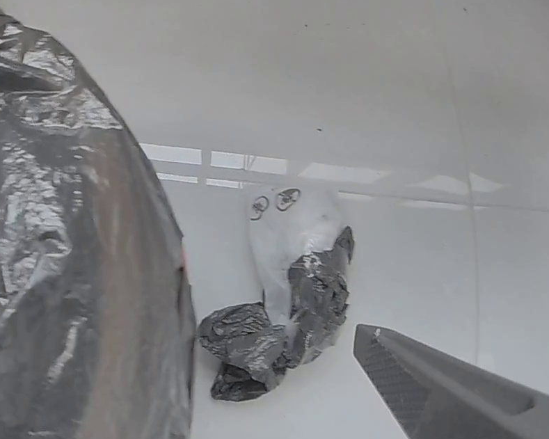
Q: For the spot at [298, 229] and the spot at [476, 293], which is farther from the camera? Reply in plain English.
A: The farther one is the spot at [476, 293].
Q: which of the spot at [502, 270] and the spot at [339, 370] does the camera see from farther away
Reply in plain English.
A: The spot at [502, 270] is the more distant one.
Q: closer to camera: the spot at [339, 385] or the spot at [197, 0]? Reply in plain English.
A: The closer one is the spot at [339, 385].
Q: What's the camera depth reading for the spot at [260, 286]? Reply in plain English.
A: That's 34.7 centimeters.
